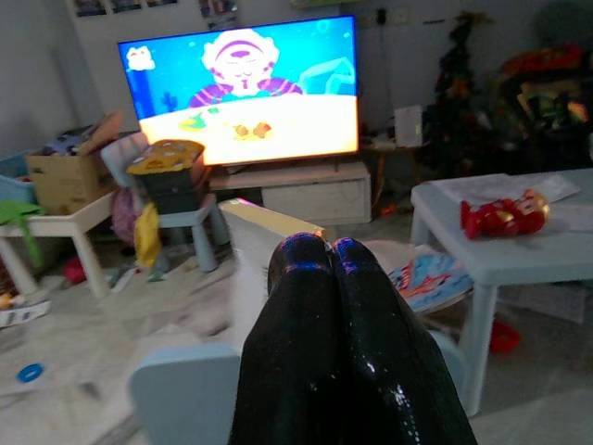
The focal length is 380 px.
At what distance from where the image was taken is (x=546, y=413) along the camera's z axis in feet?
3.105

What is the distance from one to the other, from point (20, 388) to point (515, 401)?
1.491 meters

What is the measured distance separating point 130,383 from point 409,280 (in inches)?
34.47

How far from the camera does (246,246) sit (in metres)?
0.154

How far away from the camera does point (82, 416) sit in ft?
3.573

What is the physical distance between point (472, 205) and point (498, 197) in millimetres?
92

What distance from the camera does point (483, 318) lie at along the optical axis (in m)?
0.866

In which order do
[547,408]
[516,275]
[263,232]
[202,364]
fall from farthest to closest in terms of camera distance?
[547,408], [516,275], [202,364], [263,232]

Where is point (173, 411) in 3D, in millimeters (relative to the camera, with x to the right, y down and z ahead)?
(-142, 220, 424)

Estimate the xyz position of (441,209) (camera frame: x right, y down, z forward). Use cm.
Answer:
(40.1, -2.5, 105.9)

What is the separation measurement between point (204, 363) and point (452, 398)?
38.7cm

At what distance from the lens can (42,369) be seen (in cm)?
127.8

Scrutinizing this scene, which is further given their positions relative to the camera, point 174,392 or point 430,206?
point 430,206

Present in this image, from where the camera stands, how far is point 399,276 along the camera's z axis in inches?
45.88

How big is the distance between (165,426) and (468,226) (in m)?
0.772

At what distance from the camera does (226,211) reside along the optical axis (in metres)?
0.171

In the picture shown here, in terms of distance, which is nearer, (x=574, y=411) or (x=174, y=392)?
(x=174, y=392)

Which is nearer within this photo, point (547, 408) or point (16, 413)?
point (547, 408)

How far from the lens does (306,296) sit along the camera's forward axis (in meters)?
0.067

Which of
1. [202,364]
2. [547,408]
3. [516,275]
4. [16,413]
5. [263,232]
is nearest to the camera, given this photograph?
[263,232]

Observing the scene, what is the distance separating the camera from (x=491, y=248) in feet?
2.849

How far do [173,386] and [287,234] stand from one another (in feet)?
1.192

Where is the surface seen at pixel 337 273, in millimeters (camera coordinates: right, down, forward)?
(8, 12, 80)
